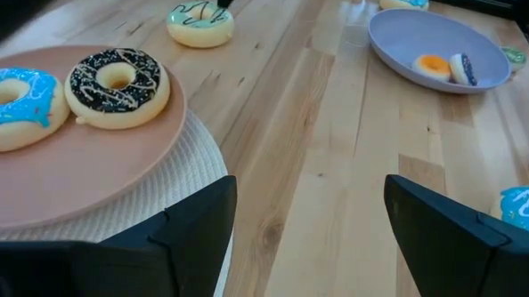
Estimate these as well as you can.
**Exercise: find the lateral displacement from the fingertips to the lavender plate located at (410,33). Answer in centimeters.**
right: 18.2 centimeters

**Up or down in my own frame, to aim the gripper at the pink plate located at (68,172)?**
down

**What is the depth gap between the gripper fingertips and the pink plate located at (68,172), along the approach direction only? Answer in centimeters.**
9.7 centimeters

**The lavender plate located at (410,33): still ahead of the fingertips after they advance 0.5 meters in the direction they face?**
no

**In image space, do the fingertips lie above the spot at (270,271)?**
yes

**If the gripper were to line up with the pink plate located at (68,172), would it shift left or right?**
left

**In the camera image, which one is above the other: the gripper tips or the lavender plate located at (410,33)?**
the lavender plate located at (410,33)

